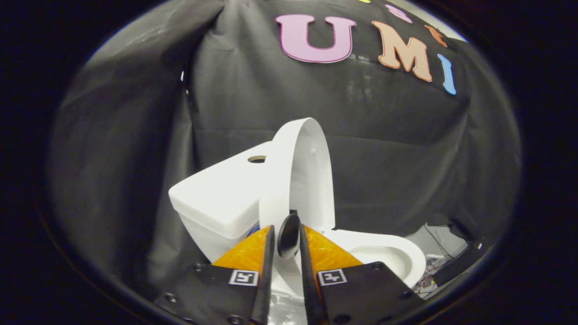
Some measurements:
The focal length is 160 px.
[INFO] the white tank at column 217, row 200 ↔ the spot at pixel column 256, row 211 distance: 4 centimeters
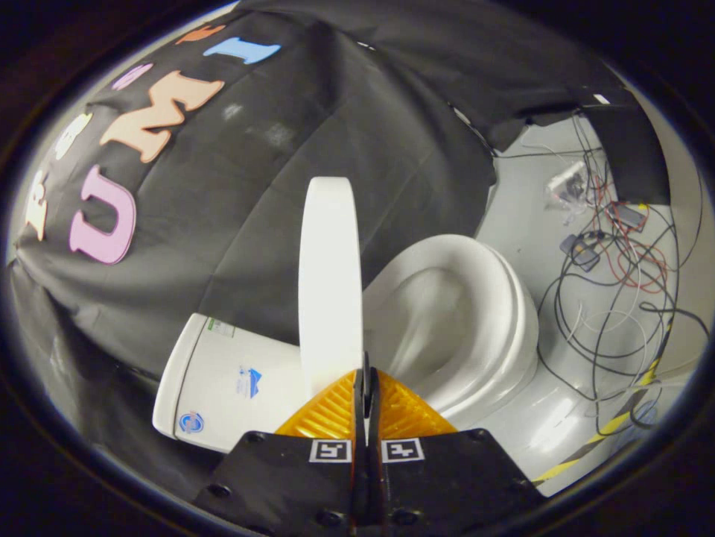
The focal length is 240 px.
[INFO] the spot at pixel column 240, row 397 ↔ the cloth wall at column 275, row 186 distance: 58 centimeters
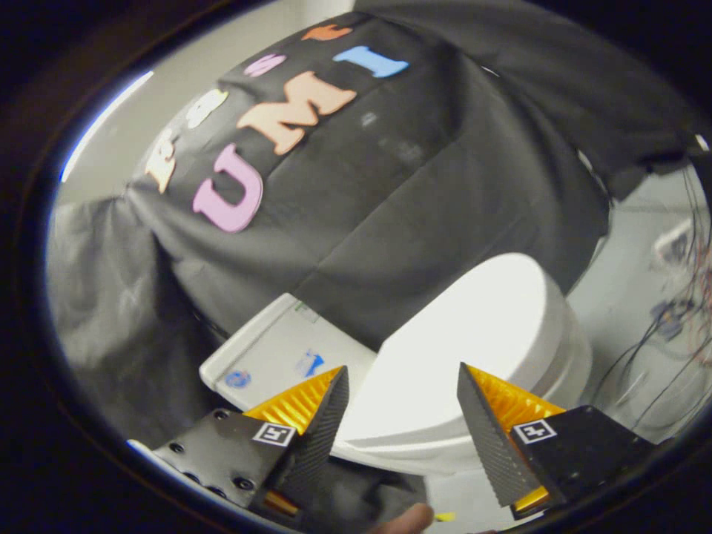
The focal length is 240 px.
[INFO] the white tank at column 276, row 353 ↔ the spot at pixel column 274, row 426 distance: 42 centimeters
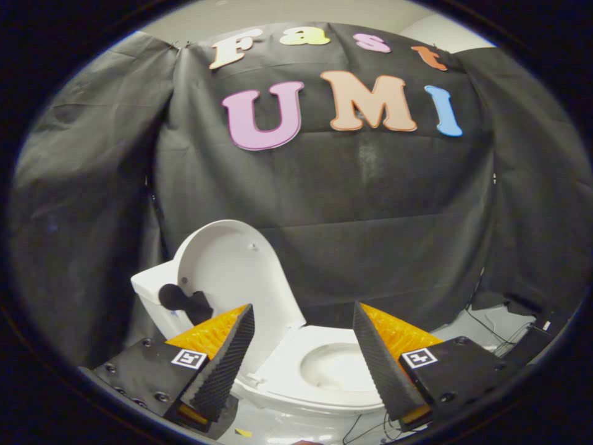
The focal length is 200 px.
[INFO] the open bowl at column 335, row 368 ↔ the seat at column 298, row 371 distance: 13 centimeters
